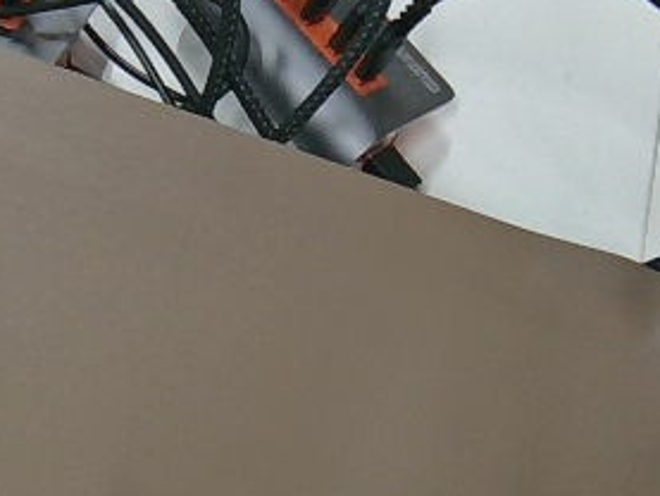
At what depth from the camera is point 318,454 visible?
0.299 metres

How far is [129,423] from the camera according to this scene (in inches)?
11.33

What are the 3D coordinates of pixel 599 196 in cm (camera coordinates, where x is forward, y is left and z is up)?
(46.2, -10.9, 2.0)

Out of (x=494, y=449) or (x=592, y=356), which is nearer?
(x=494, y=449)

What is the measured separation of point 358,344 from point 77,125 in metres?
0.103

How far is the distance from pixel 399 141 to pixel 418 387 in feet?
0.497

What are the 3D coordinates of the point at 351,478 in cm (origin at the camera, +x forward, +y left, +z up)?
(29.9, -0.6, -6.3)

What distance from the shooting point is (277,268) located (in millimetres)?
320

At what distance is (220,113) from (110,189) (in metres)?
0.081

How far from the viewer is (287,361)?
30.8 centimetres

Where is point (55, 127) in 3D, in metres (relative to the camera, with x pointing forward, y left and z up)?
(0.320, 0.079, 0.035)

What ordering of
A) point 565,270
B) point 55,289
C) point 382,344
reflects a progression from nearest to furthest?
point 55,289 → point 382,344 → point 565,270

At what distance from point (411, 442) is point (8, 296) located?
0.118 m

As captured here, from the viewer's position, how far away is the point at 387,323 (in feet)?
1.056

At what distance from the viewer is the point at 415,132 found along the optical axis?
0.449 meters

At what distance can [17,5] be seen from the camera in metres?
0.377

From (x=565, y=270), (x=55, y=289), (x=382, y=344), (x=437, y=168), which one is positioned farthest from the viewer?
(x=437, y=168)

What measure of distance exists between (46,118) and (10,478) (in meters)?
0.107

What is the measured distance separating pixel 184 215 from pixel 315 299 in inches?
1.76

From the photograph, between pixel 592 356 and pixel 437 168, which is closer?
pixel 592 356

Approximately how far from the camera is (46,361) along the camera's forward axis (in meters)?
0.289

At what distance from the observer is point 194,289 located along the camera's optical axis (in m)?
0.310
